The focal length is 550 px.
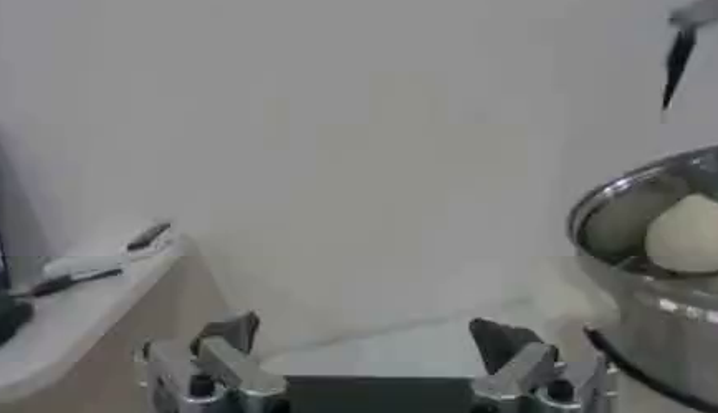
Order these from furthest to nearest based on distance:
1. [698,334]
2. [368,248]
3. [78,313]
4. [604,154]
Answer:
[368,248]
[604,154]
[78,313]
[698,334]

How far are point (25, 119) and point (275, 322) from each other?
0.468 meters

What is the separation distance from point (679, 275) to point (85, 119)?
74.4 cm

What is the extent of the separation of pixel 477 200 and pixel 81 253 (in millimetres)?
563

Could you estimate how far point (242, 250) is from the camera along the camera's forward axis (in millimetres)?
785

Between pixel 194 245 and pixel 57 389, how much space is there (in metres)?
0.349

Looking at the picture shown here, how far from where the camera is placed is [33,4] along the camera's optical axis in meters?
0.730

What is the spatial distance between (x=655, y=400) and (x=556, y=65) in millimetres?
453

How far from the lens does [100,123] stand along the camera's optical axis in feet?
2.500

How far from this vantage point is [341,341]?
79.8 centimetres

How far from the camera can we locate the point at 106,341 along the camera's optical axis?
0.838 metres

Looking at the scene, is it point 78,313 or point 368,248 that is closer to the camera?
point 78,313

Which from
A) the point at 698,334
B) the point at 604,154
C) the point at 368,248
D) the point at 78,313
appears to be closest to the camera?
the point at 698,334

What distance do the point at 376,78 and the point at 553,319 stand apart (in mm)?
440

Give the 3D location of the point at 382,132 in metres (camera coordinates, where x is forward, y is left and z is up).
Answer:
(0.722, -0.031, 0.097)

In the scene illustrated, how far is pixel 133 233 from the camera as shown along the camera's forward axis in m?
0.782

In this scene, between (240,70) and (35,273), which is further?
(35,273)

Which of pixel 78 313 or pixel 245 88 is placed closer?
pixel 78 313

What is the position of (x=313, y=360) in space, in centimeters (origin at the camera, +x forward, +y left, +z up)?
(77.2, 6.5, -21.8)

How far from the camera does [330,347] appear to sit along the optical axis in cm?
79.1

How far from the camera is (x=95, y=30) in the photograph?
2.396 ft

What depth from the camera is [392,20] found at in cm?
68.3

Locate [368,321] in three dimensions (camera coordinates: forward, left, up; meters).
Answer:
(0.788, -0.012, -0.165)
